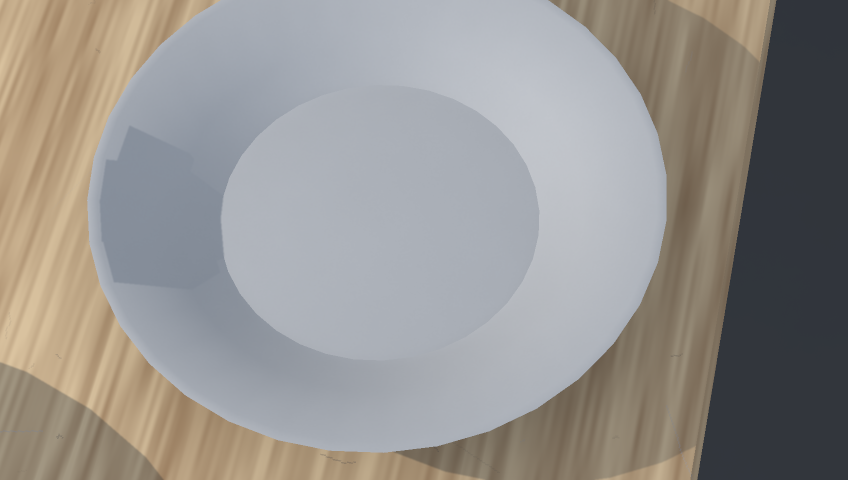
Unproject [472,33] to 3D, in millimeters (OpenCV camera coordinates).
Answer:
(15, -65, 682)

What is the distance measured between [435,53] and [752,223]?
885mm

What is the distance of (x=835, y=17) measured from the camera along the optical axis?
5.332 ft

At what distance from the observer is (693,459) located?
2.036 feet

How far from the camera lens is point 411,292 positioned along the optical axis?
646mm

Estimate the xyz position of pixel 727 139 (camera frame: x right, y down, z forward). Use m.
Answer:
(0.095, -0.032, 0.675)

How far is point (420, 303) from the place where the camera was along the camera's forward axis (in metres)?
0.644

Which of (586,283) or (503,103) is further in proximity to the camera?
(503,103)

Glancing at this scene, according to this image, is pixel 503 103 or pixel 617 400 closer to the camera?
pixel 617 400

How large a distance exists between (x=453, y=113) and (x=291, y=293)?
0.265ft

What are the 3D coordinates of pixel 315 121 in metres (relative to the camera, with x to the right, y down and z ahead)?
(-0.034, -0.037, 0.678)

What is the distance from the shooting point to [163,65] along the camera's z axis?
67.0 centimetres

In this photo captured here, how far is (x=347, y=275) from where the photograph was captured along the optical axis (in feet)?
2.130

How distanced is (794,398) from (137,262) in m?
0.899

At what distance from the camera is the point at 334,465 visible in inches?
24.50

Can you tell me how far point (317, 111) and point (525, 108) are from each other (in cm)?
6.6

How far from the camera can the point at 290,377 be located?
2.052 feet

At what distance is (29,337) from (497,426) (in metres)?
0.147

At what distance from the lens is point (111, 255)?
63.6cm

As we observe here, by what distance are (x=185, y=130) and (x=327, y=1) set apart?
0.063 m

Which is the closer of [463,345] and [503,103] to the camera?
[463,345]
